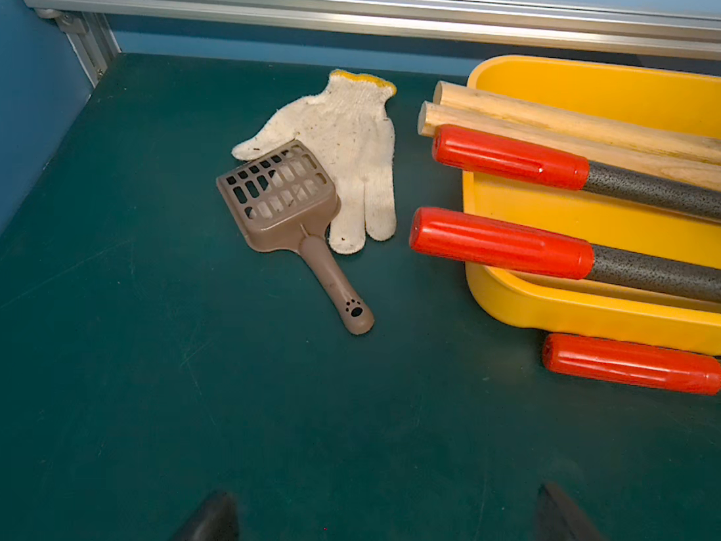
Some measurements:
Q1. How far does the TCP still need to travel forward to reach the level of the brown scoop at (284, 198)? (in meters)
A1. 0.273 meters ahead.

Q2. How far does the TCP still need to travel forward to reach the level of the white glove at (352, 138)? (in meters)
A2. 0.355 meters ahead.

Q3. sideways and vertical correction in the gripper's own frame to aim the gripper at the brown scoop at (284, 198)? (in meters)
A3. The in-plane displacement from the gripper axis to the brown scoop at (284, 198) amounts to 0.079 meters to the left and 0.042 meters down.

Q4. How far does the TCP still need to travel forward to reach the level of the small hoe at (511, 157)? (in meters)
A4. 0.226 meters ahead.

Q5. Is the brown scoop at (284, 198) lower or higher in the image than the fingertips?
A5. The brown scoop at (284, 198) is higher in the image.

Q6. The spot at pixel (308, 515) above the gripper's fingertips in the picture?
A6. No.

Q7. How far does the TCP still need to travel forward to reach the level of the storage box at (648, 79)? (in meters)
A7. 0.356 meters ahead.

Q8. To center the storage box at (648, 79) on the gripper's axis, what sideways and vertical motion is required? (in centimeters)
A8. Aligning the claw with the storage box at (648, 79) in the end effector's frame takes 24.1 centimeters to the right and 3.4 centimeters up.

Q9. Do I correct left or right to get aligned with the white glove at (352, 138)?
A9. Left, judging by the image.

